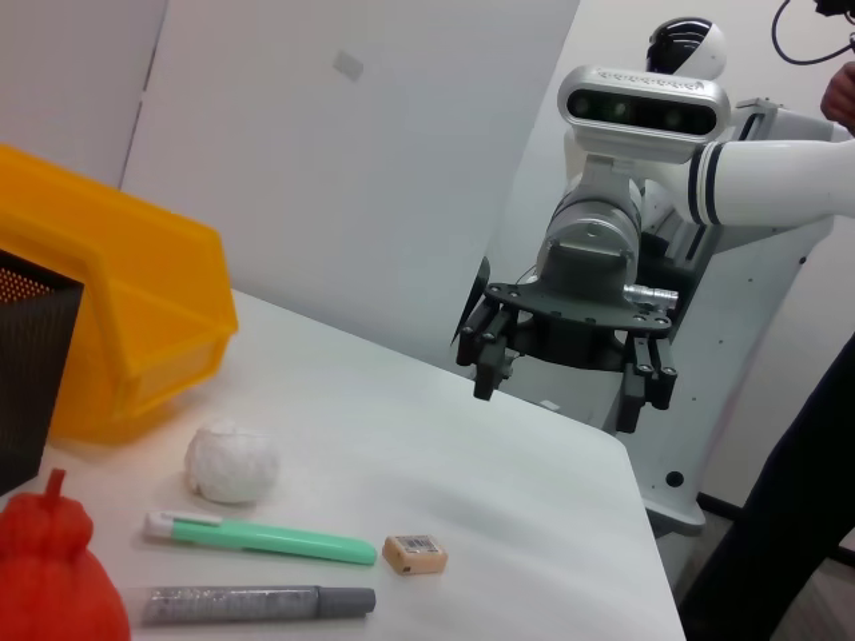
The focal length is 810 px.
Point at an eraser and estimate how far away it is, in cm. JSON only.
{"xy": [413, 552], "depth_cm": 46.7}
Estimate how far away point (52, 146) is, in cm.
72.7
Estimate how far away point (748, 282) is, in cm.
205.9
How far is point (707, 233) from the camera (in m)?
2.039
